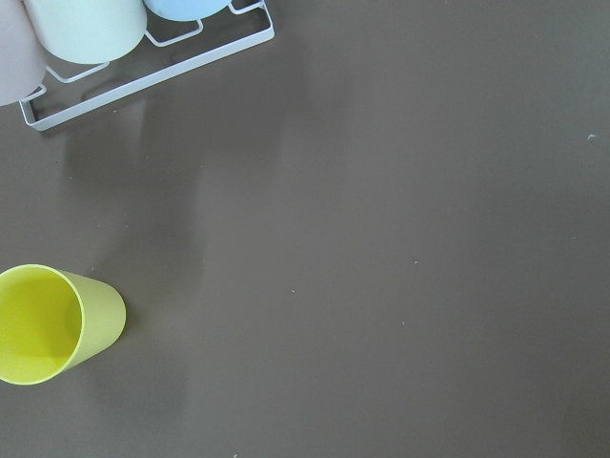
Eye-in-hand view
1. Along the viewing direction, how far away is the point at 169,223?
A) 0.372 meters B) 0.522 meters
A
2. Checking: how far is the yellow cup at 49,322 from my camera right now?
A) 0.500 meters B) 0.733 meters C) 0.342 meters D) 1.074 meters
C
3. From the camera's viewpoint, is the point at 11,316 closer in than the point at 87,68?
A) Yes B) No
A
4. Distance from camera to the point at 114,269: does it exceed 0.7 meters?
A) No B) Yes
A
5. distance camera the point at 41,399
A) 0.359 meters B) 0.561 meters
A
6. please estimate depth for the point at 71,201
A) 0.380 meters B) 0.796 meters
A
